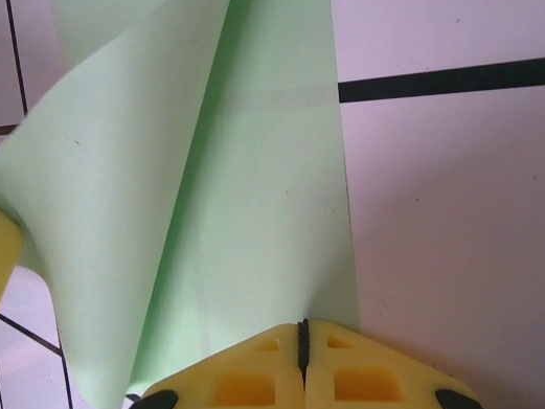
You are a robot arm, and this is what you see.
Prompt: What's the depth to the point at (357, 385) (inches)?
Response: 2.8 inches

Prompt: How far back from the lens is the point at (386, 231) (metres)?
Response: 0.079 metres

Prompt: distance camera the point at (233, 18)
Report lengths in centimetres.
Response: 9.3 centimetres

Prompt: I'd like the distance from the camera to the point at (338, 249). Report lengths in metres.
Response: 0.086 metres

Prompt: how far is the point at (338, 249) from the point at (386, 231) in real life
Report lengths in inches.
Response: 0.5 inches

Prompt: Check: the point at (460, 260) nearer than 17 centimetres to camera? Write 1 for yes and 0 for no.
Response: 1

